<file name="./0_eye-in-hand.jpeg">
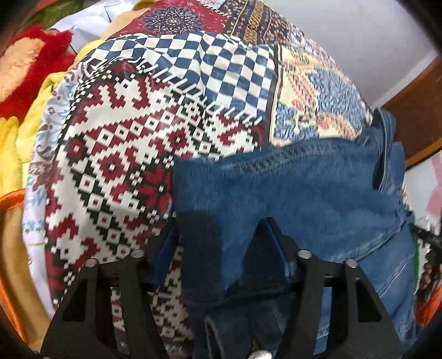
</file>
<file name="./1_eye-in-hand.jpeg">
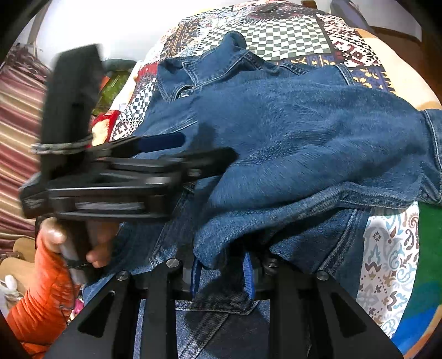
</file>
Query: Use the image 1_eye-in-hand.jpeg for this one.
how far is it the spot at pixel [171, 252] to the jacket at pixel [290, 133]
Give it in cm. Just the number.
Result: 13.4
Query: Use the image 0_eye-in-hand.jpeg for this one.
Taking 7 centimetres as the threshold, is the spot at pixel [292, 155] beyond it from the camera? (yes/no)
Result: yes
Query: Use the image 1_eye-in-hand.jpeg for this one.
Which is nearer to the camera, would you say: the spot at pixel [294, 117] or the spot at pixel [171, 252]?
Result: spot at pixel [294, 117]
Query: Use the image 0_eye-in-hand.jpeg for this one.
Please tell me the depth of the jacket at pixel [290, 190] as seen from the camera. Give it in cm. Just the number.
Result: 11.9
